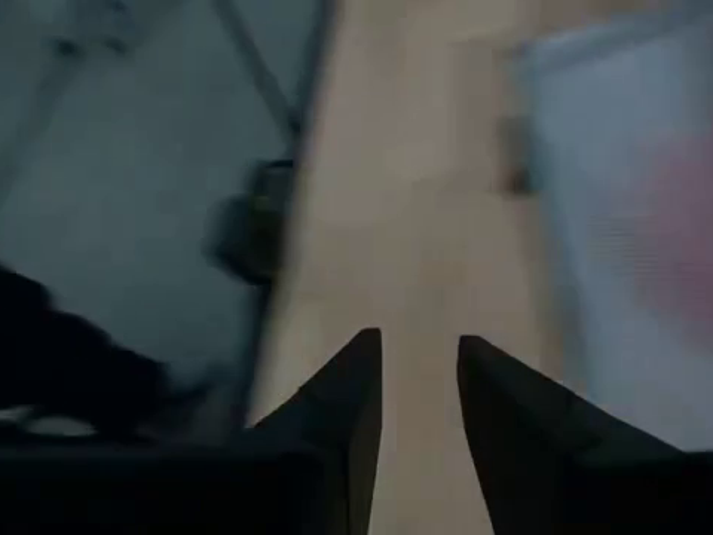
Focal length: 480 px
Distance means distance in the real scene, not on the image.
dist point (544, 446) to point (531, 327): 202 mm.
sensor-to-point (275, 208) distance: 362 mm.
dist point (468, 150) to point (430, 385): 164 mm.
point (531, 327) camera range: 253 mm.
